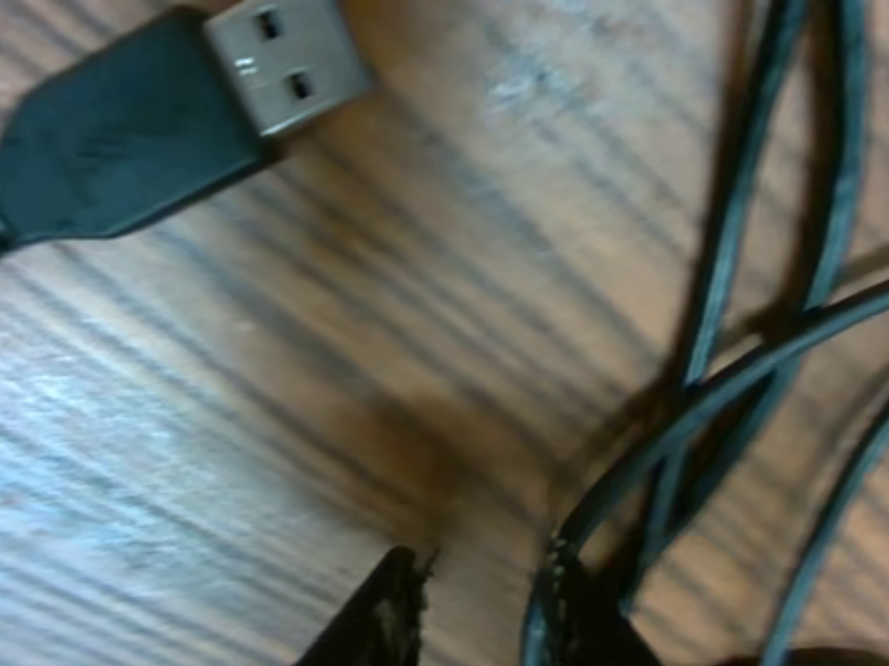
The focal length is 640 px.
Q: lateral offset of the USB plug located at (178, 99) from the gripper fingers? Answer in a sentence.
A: The lateral shift required before the jaws line up with the USB plug located at (178, 99) is 28 mm to the left.
